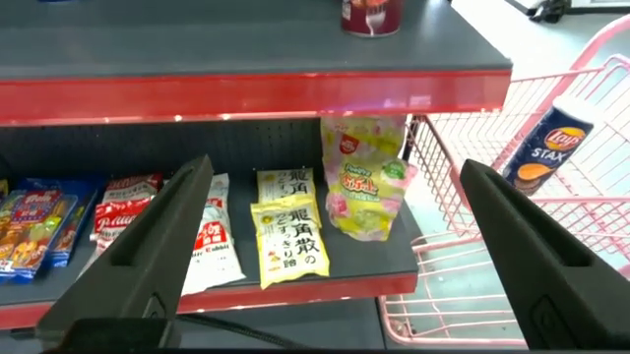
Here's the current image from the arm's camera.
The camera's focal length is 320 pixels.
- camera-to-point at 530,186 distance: 0.559 meters
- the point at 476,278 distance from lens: 1.033 meters
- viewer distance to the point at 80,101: 0.282 meters
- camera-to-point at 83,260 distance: 0.602 meters
